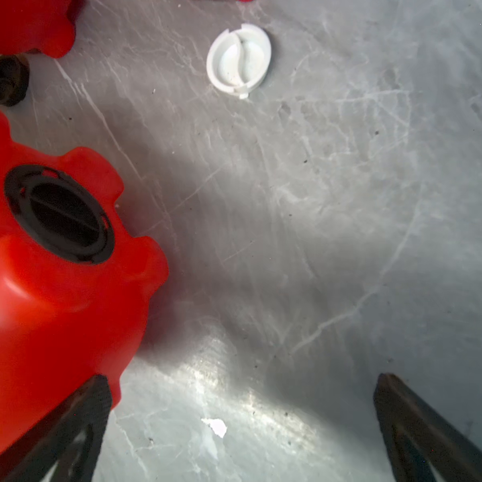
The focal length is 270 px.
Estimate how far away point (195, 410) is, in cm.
14.1
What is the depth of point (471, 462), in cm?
5.9
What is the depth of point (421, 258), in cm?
11.9
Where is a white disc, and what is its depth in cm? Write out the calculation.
Location: (239, 58)
Opposite edges: (226, 93), (251, 24)
Size in the image = √((251 - 226)² + (93 - 24)²) = 73 px
Actual size ≈ 3.7 cm
Distance from the camera = focal length · actual size / size in the image = 270 · 3.7 / 73 = 13.7 cm
